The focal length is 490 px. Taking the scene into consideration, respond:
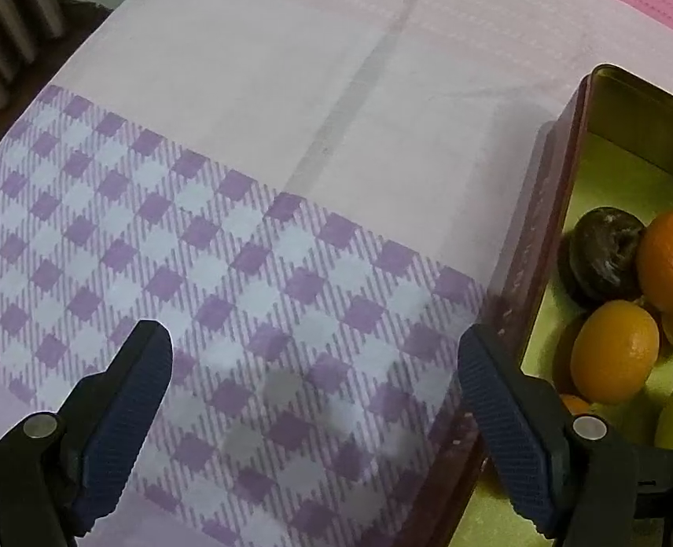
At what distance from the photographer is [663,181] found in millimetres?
206

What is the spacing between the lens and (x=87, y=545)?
0.151m

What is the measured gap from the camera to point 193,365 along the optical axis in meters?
0.176

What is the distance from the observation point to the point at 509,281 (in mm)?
184

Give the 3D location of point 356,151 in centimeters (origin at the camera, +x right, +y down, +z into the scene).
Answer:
(0.9, -5.3, 20.5)

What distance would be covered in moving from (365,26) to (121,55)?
13.4 centimetres

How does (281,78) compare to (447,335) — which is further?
(281,78)

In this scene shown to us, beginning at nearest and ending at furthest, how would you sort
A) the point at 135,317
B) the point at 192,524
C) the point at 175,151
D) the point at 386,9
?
the point at 192,524
the point at 135,317
the point at 175,151
the point at 386,9

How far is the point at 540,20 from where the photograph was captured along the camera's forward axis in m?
0.239

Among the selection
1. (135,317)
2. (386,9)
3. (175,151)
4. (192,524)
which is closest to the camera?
(192,524)

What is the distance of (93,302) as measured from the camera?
182mm

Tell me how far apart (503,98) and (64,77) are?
0.234m

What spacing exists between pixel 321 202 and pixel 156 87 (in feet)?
0.344

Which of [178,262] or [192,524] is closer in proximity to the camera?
[192,524]

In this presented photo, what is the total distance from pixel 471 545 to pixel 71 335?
0.177 metres

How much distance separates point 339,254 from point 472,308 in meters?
0.057

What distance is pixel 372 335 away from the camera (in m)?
0.180

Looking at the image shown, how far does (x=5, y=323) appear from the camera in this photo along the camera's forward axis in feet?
0.576

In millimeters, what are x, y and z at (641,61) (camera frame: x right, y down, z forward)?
(192, -121, 233)

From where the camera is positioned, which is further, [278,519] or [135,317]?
[135,317]

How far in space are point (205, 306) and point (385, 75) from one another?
0.449 feet

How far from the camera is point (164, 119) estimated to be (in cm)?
20.9

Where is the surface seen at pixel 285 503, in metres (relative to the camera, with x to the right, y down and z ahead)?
(-0.017, 0.084, 0.161)
